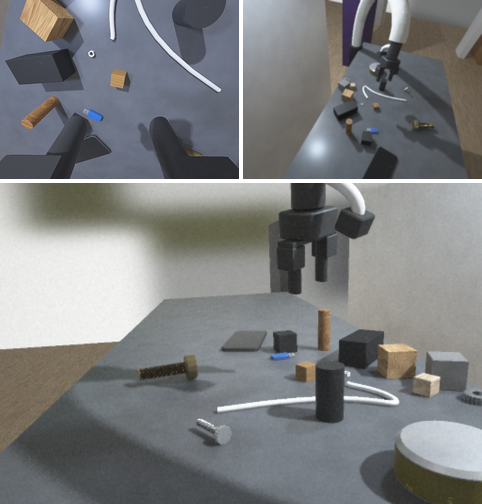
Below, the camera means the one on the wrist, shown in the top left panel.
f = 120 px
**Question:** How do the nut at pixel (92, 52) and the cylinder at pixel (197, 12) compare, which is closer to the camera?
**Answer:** cylinder

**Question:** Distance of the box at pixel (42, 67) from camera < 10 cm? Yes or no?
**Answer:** No

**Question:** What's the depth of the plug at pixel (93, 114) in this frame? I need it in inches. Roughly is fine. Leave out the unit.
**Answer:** 11

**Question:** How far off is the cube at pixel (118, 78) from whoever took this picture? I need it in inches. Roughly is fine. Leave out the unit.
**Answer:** 8

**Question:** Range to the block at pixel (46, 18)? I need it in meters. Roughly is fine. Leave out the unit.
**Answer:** 0.16

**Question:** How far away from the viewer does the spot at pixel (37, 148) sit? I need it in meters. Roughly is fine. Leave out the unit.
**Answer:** 0.41

